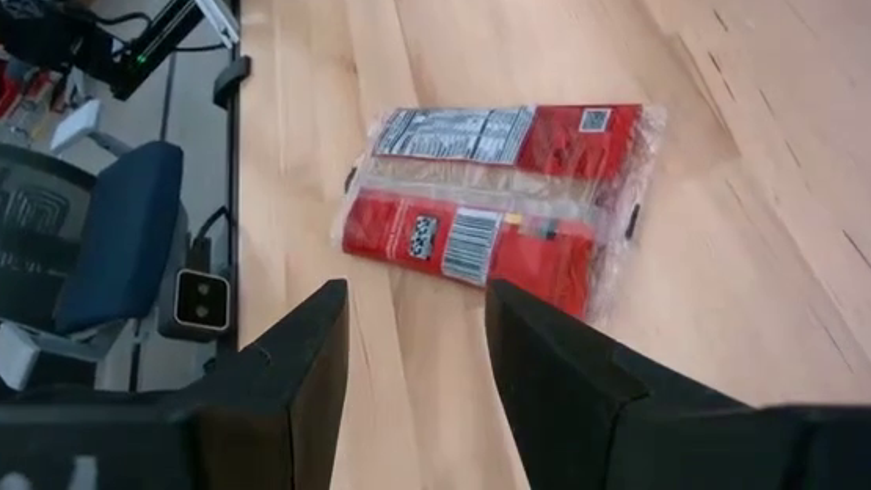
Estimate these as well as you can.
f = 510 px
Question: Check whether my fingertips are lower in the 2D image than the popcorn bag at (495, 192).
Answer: Yes.

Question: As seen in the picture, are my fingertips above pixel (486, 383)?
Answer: Yes.

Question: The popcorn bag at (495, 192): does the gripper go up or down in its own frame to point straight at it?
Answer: The gripper should go down.

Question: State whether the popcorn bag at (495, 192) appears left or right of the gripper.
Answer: Easy: right.

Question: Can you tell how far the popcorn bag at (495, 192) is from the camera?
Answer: 257 mm from the camera.

